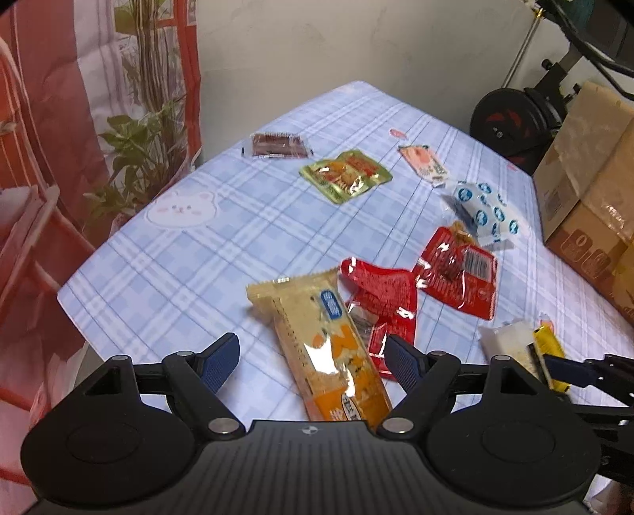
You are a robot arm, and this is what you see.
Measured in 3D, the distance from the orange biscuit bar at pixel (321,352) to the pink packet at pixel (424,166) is 25.4 cm.
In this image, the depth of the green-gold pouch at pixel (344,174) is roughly 27.1 cm.
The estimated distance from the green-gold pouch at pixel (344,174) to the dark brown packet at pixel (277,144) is 7.7 cm.
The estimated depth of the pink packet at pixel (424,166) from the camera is 30.7 cm.
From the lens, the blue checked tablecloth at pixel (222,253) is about 20.3 cm away.
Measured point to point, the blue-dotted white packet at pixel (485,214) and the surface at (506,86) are 141.8 cm apart.
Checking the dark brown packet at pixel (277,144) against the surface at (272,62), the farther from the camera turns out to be the surface at (272,62).
